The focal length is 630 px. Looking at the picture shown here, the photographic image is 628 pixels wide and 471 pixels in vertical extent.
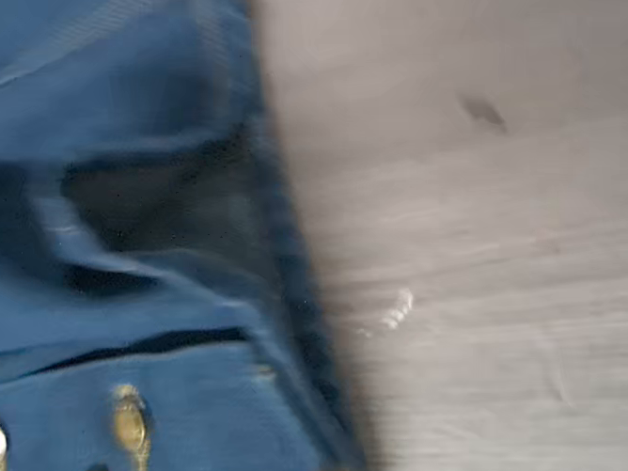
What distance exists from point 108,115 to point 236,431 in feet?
0.374

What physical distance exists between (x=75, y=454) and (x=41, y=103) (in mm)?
130

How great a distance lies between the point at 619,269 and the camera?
0.178m

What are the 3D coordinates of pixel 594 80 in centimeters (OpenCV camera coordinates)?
(7.4, -4.0, 17.8)

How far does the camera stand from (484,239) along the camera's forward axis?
19.0cm

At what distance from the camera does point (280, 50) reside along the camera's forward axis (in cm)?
21.3

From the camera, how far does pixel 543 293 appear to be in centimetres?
18.5

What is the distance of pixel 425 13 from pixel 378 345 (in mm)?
96

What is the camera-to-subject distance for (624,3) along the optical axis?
17.4cm

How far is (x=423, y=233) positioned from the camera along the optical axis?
7.75 inches

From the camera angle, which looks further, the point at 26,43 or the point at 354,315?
the point at 26,43

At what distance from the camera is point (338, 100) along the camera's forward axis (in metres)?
0.205

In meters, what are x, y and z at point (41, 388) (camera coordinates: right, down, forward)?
(-0.112, 0.058, 0.256)

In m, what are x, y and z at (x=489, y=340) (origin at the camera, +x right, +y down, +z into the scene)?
(0.047, 0.026, 0.191)

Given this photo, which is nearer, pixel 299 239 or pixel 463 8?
pixel 463 8

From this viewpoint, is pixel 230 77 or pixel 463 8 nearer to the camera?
pixel 463 8

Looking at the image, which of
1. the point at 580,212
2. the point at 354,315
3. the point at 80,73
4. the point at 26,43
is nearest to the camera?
the point at 580,212

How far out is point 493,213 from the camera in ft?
0.621

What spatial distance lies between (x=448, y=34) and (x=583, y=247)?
67 mm

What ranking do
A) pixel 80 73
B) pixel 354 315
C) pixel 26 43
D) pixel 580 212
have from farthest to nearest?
pixel 26 43, pixel 80 73, pixel 354 315, pixel 580 212

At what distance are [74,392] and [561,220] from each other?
0.606ft

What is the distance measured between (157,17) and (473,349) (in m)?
0.148

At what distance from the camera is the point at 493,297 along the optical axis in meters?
0.190
